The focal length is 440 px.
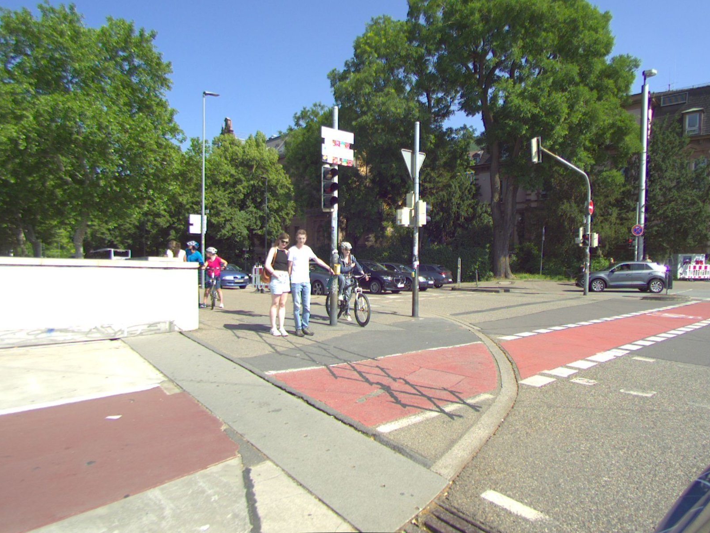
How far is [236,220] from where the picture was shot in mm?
44945

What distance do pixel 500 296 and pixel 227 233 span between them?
32.1 metres

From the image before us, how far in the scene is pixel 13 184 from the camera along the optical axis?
28529mm

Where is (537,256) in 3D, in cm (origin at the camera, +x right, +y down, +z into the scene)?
(1418, -71, 3423)

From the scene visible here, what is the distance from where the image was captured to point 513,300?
1672 centimetres

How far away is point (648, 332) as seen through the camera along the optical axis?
9189mm

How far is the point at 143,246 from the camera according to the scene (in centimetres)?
6631

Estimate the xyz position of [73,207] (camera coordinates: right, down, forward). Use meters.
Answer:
(-17.06, -3.43, 26.67)

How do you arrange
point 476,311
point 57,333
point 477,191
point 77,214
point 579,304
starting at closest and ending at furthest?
point 57,333
point 476,311
point 579,304
point 77,214
point 477,191

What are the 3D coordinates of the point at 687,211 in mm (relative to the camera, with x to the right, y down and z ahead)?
(20195, -3208, 26716)

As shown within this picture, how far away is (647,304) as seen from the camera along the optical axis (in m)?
15.4

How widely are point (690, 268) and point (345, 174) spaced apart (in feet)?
76.3

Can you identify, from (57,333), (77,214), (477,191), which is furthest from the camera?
(477,191)

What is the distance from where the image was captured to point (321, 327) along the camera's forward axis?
28.5 feet

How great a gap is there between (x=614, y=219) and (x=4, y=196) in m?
40.6

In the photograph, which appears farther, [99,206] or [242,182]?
[242,182]

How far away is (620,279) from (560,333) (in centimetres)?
1601

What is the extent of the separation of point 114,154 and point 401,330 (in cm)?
2506

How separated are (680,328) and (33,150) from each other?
106 ft

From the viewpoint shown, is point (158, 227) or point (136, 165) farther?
point (158, 227)

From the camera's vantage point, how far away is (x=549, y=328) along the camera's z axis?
9589 mm

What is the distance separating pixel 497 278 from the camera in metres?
29.2

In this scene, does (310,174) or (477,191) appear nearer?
(310,174)
